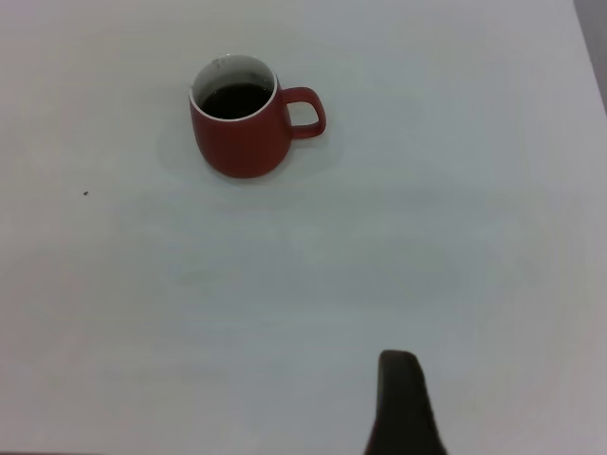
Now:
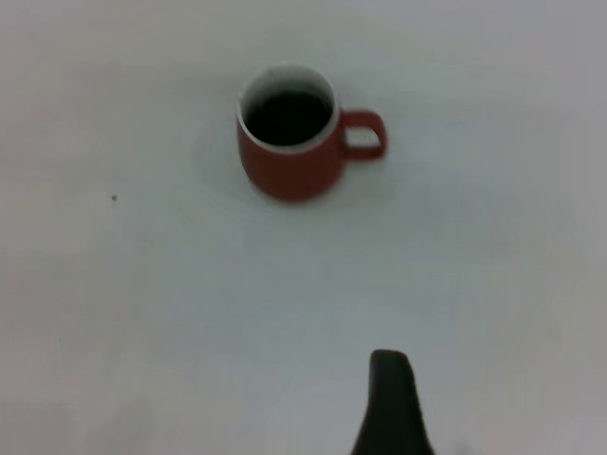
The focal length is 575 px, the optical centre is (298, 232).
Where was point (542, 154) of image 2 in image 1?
[462, 120]
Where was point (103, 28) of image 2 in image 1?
[66, 55]
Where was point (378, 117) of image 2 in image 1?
[315, 93]
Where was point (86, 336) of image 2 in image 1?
[67, 309]
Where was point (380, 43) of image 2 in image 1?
[313, 46]
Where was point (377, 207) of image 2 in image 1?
[323, 176]
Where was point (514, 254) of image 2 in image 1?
[447, 202]
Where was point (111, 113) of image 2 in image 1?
[78, 122]
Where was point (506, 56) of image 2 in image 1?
[422, 47]
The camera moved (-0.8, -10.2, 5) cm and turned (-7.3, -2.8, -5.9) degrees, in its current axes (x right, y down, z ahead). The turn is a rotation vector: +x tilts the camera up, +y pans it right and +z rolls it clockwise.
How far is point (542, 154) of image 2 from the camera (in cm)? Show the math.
Match in image 1: (462, 120)
Lens distortion: small
With the camera's turn undone = (462, 120) rotated by (7.3, 2.8, 5.9) degrees = (514, 59)
Disparity in y = 59 - 154 = -95 px
Pixels from centre = 59 - 232 = -173 px
Depth = (focal length * move down - pixels from centre * move ahead) / disparity = (575 * (-10.2) - (-173) * 5) / (-95) = (-5865 - (-865)) / (-95) = -5000 / (-95) = 52.6 cm
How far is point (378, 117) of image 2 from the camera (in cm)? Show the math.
Match in image 1: (315, 93)
Lens distortion: small
With the camera's turn undone = (315, 93) rotated by (7.3, 2.8, 5.9) degrees = (363, 16)
Disparity in y = 16 - 117 = -101 px
Pixels from centre = 16 - 232 = -216 px
Depth = (focal length * move down - pixels from centre * move ahead) / disparity = (575 * (-10.2) - (-216) * 5) / (-101) = (-5865 - (-1080)) / (-101) = -4785 / (-101) = 47.4 cm
